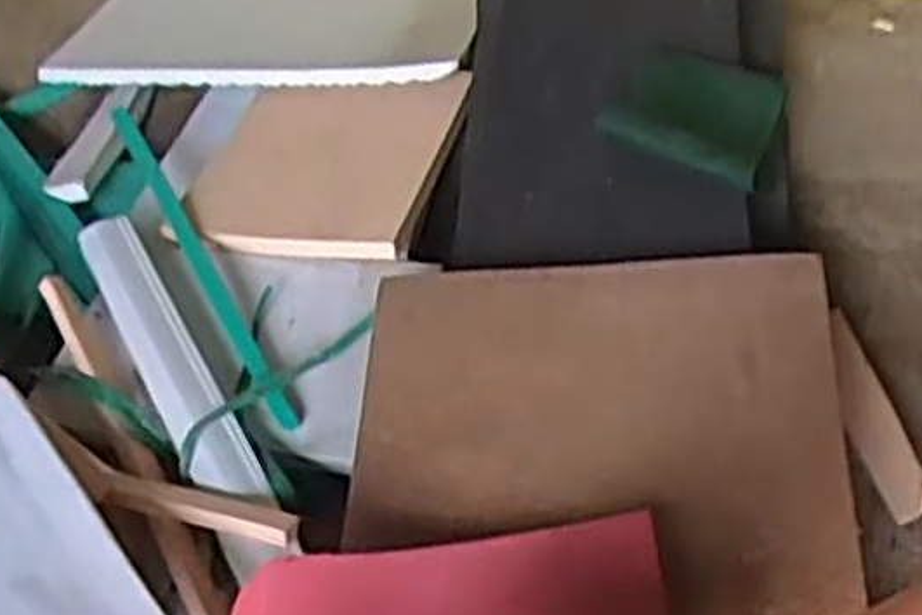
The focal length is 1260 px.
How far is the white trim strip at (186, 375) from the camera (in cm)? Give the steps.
Edge pixels: (92, 224), (239, 495)
Real span ≈ 15.9 cm
Span in pixels = √((239 - 92)² + (495 - 224)²) = 308 px
Distance from the camera = focal length × real span / span in pixels = 1260 × 15.9 / 308 = 65.0 cm
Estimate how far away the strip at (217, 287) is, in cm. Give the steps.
Edge pixels: (117, 108), (291, 429)
Real span ≈ 20.3 cm
Span in pixels = √((291 - 117)² + (429 - 108)²) = 365 px
Distance from the camera = focal length × real span / span in pixels = 1260 × 20.3 / 365 = 70.1 cm
